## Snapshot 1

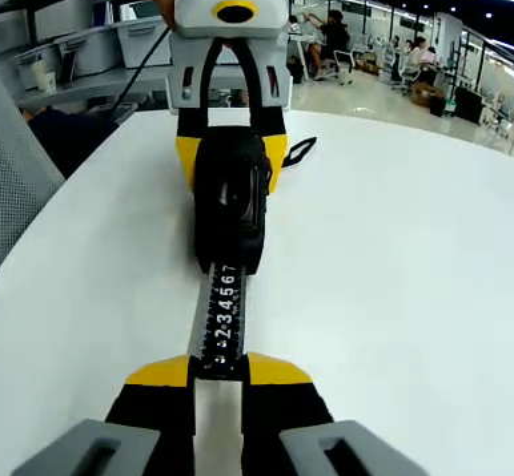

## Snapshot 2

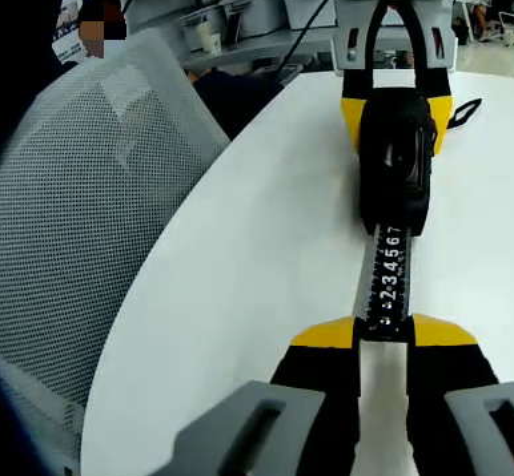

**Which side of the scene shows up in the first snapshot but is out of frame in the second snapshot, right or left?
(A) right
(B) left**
(A)

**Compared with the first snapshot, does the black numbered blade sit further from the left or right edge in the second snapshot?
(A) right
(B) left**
(B)

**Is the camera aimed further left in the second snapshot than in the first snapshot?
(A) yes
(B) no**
(A)

